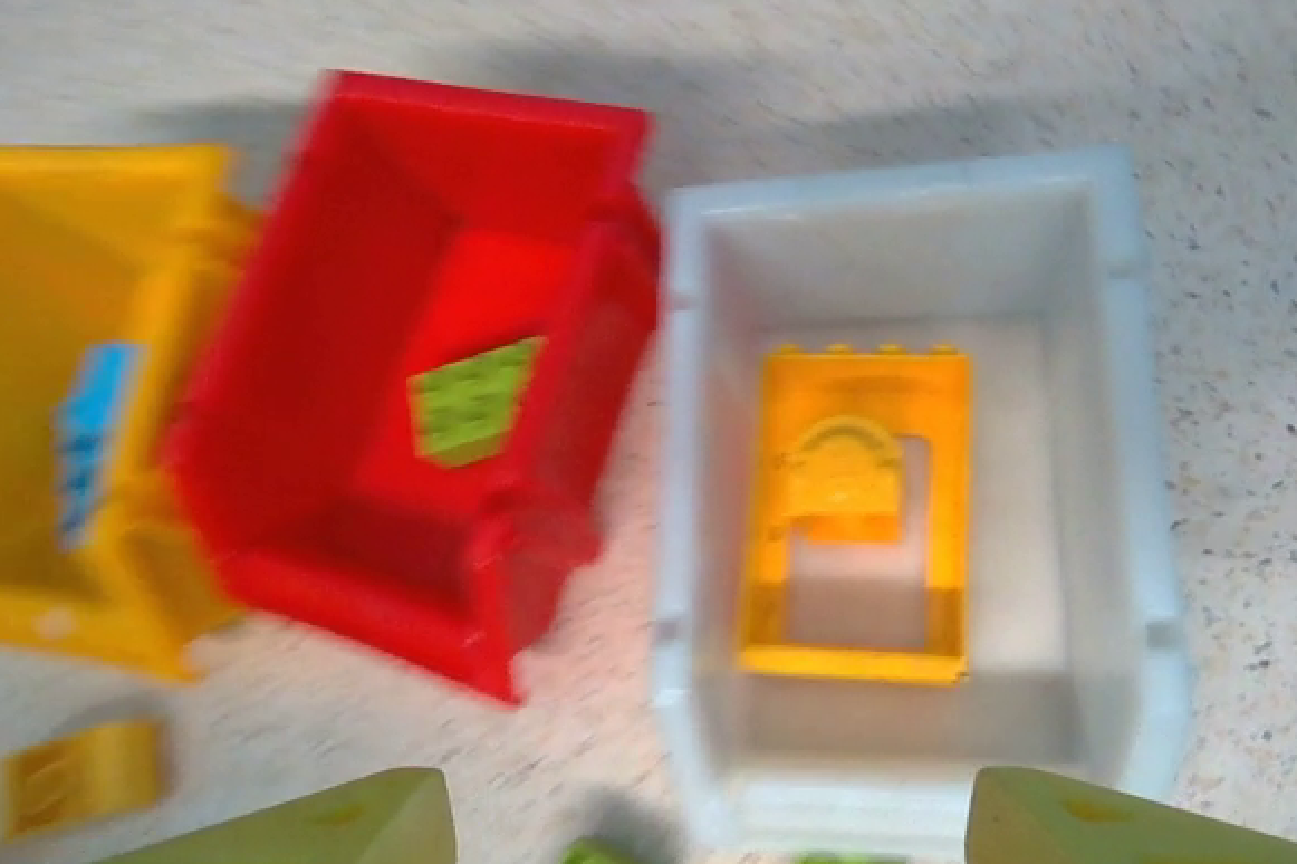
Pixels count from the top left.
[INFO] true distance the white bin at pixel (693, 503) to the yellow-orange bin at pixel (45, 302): 29.8 centimetres
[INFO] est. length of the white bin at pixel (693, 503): 18.4 centimetres
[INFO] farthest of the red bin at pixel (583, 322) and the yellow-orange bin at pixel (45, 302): the yellow-orange bin
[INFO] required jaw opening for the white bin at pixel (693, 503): 11.9 centimetres
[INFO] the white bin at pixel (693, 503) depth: 22.4 centimetres
